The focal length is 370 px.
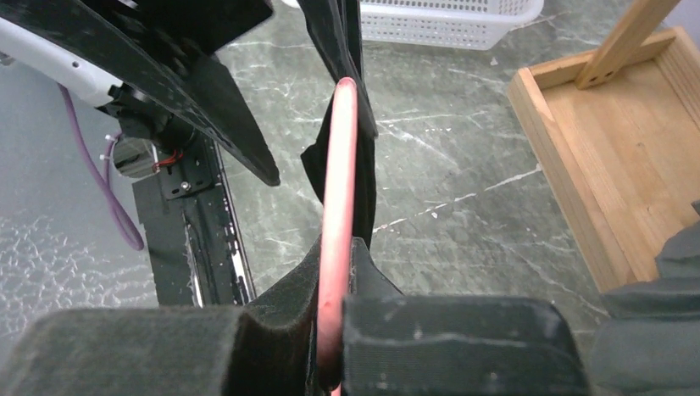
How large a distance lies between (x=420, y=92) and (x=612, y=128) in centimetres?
27.1

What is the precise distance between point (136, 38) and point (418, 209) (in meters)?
0.403

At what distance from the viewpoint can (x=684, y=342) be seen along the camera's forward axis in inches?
8.57

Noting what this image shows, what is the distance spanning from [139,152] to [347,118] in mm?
536

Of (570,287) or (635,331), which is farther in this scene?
(570,287)

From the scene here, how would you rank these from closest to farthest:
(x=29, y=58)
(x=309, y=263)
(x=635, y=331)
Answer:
(x=309, y=263) → (x=635, y=331) → (x=29, y=58)

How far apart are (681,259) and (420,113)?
34.0cm

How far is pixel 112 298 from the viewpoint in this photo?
0.490 metres

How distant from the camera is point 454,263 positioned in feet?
1.534

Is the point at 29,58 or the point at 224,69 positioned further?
the point at 29,58

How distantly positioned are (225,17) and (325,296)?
0.147 m

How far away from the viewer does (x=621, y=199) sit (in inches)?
18.44

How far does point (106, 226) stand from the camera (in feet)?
1.707

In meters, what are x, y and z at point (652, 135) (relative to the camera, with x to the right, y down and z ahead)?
(0.416, -0.086, 0.489)

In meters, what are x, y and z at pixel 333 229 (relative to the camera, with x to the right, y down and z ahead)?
(-0.004, 0.008, 0.094)

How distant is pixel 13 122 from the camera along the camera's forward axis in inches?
23.09

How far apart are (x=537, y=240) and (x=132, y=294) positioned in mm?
534

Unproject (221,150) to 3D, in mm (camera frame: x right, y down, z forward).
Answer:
(-188, -70, 544)

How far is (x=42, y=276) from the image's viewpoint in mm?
508

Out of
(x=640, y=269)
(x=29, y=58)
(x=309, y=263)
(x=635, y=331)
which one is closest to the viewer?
(x=309, y=263)

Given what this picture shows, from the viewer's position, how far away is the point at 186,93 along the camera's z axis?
0.484 ft

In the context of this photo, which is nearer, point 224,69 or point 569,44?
point 224,69

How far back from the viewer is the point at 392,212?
1.619 ft
